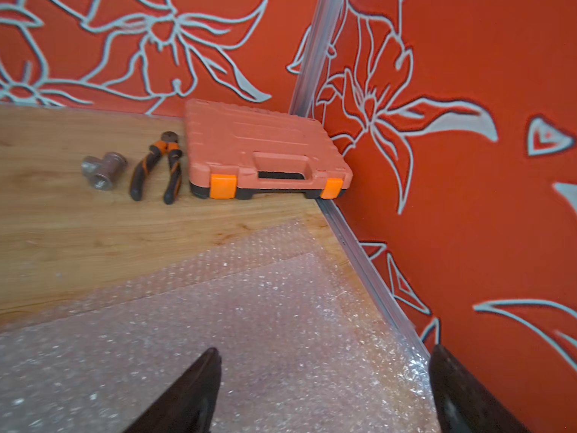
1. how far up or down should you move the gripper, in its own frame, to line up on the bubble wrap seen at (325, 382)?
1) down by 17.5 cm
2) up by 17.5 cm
1)
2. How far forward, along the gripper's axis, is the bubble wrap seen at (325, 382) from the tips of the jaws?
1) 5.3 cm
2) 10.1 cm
2)
